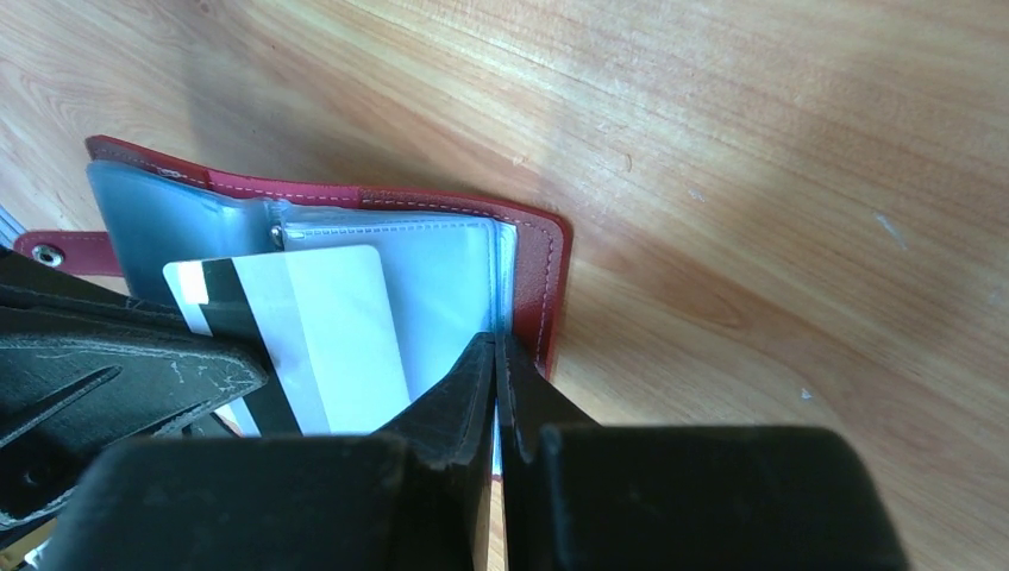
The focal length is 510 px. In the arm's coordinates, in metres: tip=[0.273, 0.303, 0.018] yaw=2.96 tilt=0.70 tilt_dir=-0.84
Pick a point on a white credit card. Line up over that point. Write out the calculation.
White credit card: pixel (299, 302)
Spot straight below the gripper: (495, 331)
Error right in the picture ≈ -0.035 m
Error up in the picture ≈ 0.018 m
Picture right, in the arm's axes = (cos(yaw), sin(yaw)) = (cos(2.96), sin(2.96)) = (-0.984, 0.181)
Picture up, in the arm's axes = (-sin(yaw), cos(yaw)) = (-0.181, -0.984)
Move = error right × picture right + error up × picture up = -0.035 × (-0.984, 0.181) + 0.018 × (-0.181, -0.984) = (0.031, -0.024) m
New position = tip + move = (0.273, 0.303) + (0.031, -0.024) = (0.304, 0.279) m
Distance to move = √(0.031² + (-0.024)²) = 0.039 m
Lined up already (within 0.02 m)? 0.039 ≥ 0.02, so no
